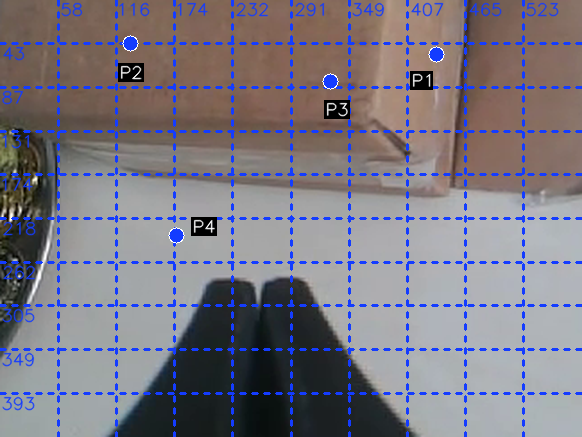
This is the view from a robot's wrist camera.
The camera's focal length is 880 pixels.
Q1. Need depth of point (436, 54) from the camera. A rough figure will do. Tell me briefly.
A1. 263 mm from the camera.

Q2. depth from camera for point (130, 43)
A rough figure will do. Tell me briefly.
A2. Depth: 254 mm.

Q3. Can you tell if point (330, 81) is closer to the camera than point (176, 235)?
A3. Yes.

